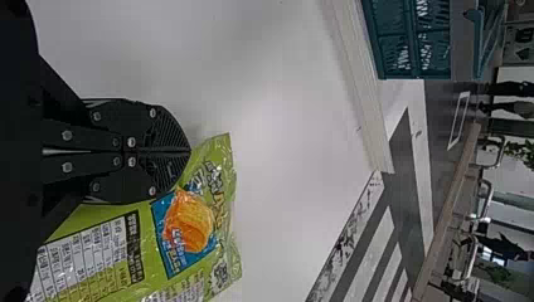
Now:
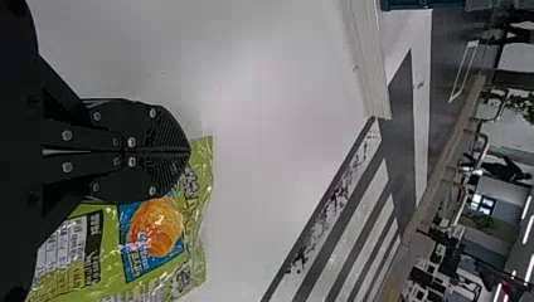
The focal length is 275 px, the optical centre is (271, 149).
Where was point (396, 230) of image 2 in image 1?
[405, 283]
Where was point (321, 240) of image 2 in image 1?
[328, 293]
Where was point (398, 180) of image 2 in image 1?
[404, 228]
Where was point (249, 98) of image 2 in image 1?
[269, 157]
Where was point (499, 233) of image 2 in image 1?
[517, 286]
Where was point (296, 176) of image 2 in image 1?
[308, 227]
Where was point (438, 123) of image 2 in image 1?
[439, 170]
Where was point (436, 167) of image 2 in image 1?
[442, 215]
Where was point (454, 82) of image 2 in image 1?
[450, 129]
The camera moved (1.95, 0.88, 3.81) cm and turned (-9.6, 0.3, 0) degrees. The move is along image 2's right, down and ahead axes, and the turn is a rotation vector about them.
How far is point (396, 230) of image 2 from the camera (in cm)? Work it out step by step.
Same point in image 1: (405, 283)
Lens distortion: small
Corrected for the turn = (405, 283) rotated by (9.6, -0.3, 0) degrees = (395, 230)
Disparity in x = 395 - 396 = -1 px, too small to triangulate
Depth by eye ≈ 486.9 cm
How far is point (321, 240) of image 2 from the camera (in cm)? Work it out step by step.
Same point in image 1: (328, 293)
Lens distortion: small
Corrected for the turn = (328, 293) rotated by (9.6, -0.3, 0) degrees = (323, 238)
Disparity in x = 323 - 321 = 2 px, too small to triangulate
Depth by eye ≈ 250.0 cm
